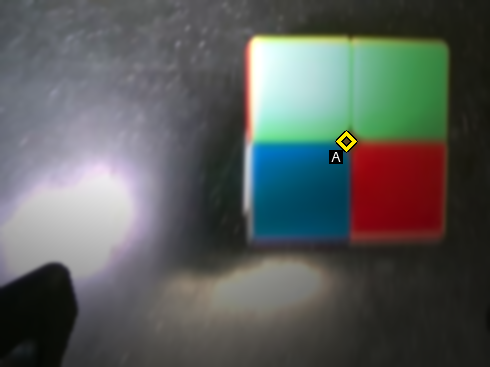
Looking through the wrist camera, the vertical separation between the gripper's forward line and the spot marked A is 2.1 centimeters up.
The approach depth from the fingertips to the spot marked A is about 2.4 centimeters.
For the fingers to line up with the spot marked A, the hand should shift 1.5 centimeters right.
